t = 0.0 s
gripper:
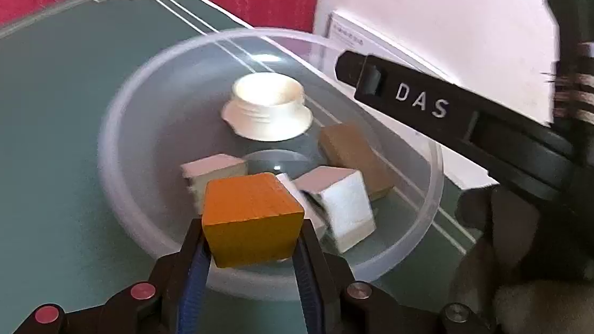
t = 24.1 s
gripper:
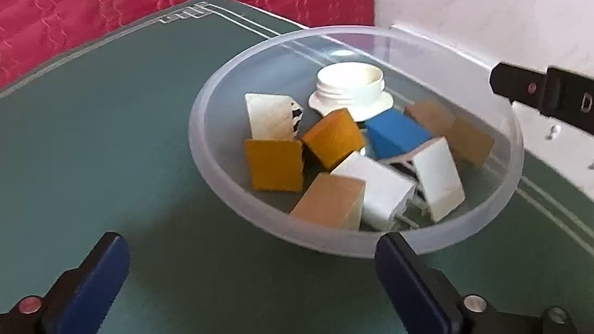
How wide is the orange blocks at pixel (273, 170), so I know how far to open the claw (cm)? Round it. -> 3 centimeters.
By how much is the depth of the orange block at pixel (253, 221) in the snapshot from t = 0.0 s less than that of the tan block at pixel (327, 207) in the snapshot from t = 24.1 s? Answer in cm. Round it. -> 6 centimeters.
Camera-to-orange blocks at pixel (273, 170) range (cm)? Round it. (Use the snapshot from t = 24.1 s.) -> 18 centimeters.
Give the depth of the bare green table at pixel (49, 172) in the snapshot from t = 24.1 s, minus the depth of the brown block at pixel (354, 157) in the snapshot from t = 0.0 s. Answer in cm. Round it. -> 3 centimeters.
